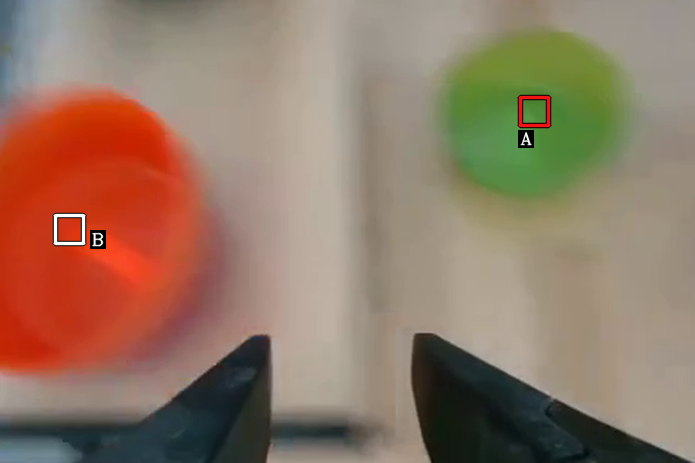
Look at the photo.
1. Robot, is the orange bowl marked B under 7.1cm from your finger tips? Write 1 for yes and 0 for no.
0
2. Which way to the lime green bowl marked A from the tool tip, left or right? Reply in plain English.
I'd say right.
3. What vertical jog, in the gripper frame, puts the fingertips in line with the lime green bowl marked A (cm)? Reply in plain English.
Estimate: 3.9cm up.
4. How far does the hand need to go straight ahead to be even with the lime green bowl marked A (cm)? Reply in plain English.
Estimated 29.9cm.
